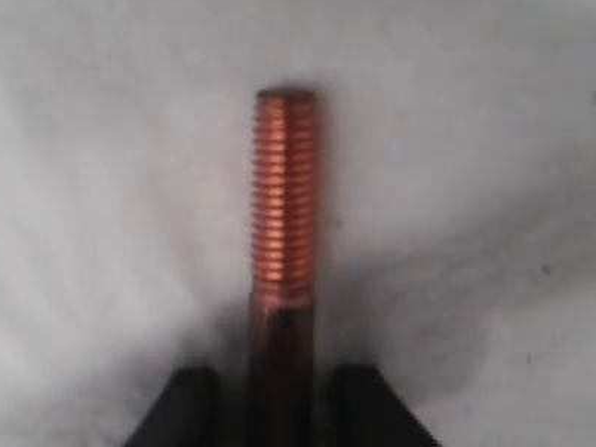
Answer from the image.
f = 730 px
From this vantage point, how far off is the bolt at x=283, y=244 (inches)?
4.0 inches

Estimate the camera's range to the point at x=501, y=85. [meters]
0.105 meters

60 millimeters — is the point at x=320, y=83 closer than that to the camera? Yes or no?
no

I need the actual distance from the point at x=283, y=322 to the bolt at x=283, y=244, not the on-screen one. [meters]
0.012 meters

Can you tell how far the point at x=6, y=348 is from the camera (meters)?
0.111 meters

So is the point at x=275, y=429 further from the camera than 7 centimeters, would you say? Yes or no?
yes

